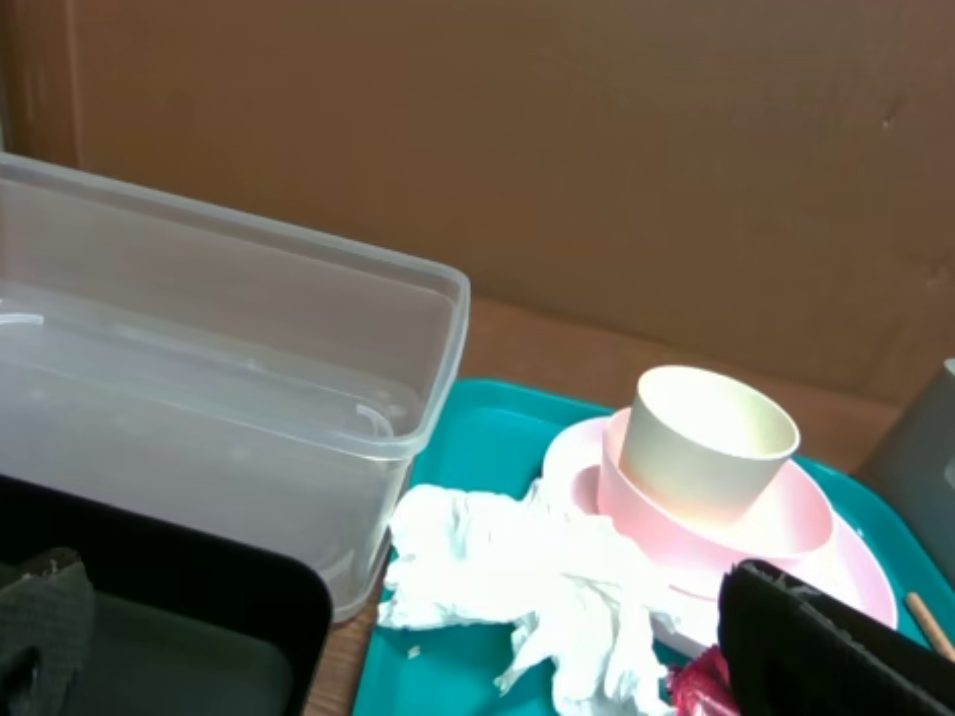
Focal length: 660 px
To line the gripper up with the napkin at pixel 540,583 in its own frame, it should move 54 mm right and 131 mm down.
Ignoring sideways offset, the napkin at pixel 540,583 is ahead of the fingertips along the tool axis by 130 mm.
